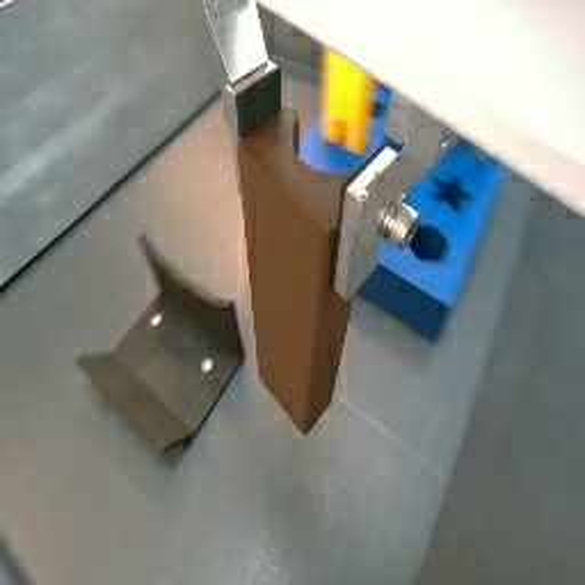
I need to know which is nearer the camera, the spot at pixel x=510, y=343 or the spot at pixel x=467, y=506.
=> That's the spot at pixel x=467, y=506.
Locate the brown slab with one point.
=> x=293, y=300
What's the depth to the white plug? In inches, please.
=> There isn't a white plug in this view.
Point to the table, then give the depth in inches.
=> x=455, y=483, 11.7 inches
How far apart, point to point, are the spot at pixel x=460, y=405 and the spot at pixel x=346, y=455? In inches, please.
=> roughly 4.6 inches
